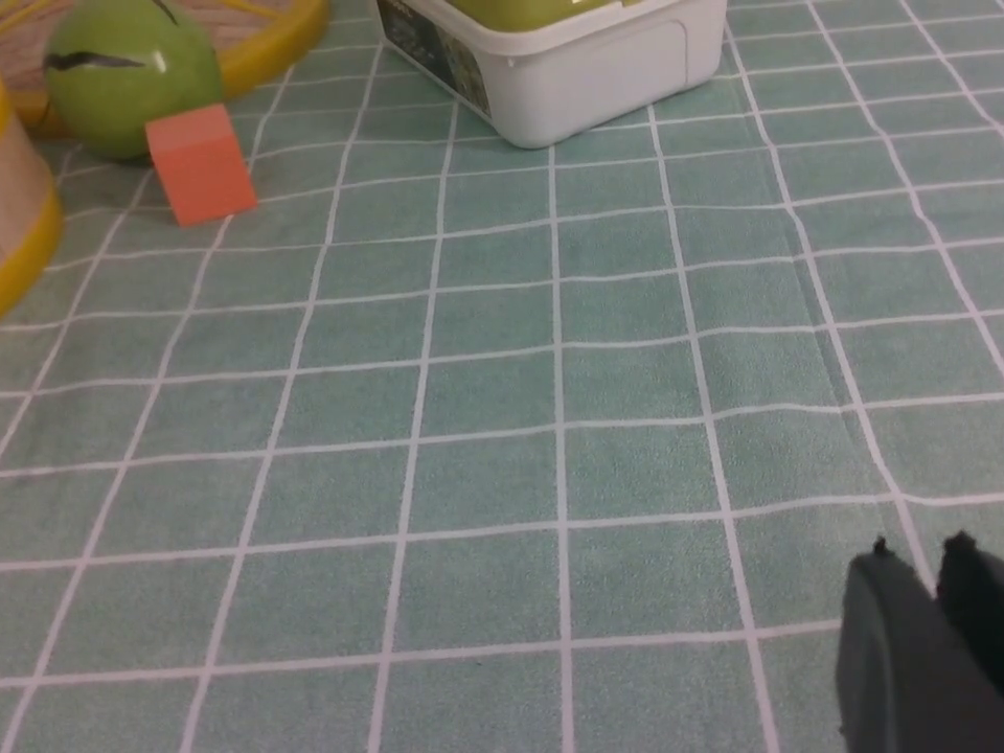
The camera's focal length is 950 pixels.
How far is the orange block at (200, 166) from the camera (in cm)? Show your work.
Actual size ≈ 4.5 cm
Opposite edges: (183, 113), (217, 218)
Size in pixels = √((217 - 183)² + (218 - 113)²) = 110 px
Distance from the camera = focal length · actual size / size in pixels = 950 · 4.5 / 110 = 38.9 cm
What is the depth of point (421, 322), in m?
0.350
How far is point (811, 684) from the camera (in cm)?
22.9
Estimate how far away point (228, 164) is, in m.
0.404
